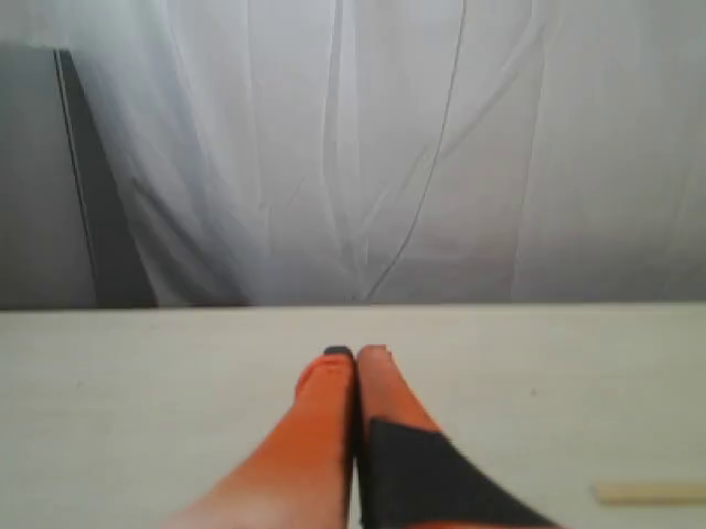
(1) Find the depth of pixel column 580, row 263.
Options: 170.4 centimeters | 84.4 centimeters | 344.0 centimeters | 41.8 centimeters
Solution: 84.4 centimeters
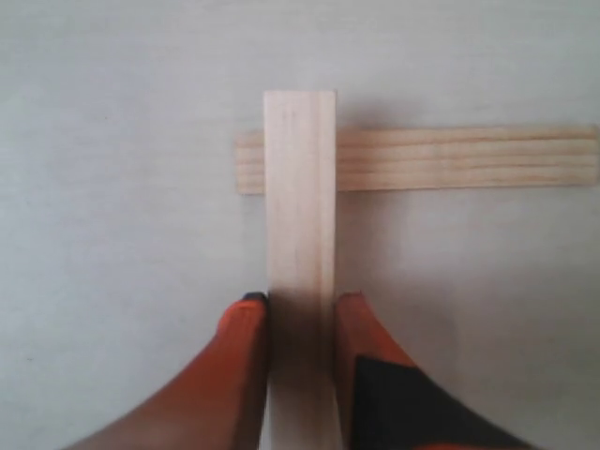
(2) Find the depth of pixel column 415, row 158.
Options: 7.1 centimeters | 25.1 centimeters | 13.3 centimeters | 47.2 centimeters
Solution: 13.3 centimeters
